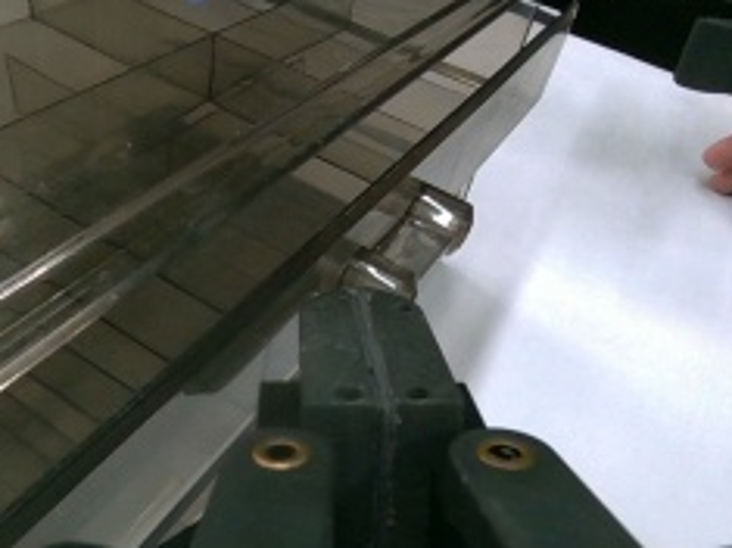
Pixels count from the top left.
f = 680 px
(1) Estimate how far from the lens point (465, 256) is. Answer in centimetres.
Solution: 26.7
(2) Point (571, 456) — depth? Answer in centimetres.
Solution: 20.6
(3) Of the two, point (328, 294) and point (683, 216), which is closest to the camera?
Solution: point (328, 294)
(4) How far off is point (571, 241) from whoever took this picture? Answer in centimetres.
Solution: 29.1
